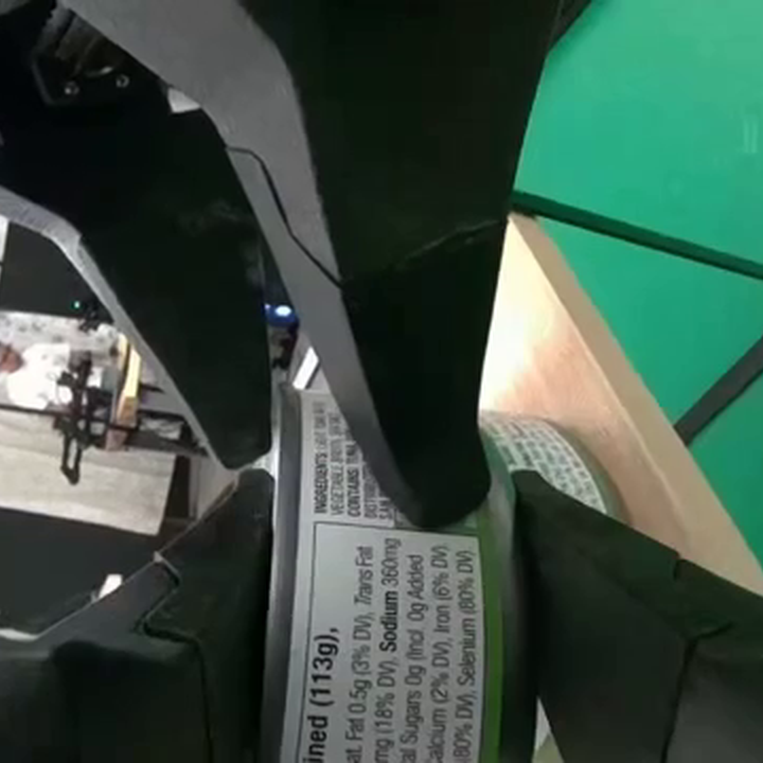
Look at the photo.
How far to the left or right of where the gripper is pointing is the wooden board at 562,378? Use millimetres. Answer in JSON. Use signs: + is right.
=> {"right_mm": 47}
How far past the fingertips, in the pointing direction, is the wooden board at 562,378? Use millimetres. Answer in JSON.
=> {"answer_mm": 60}
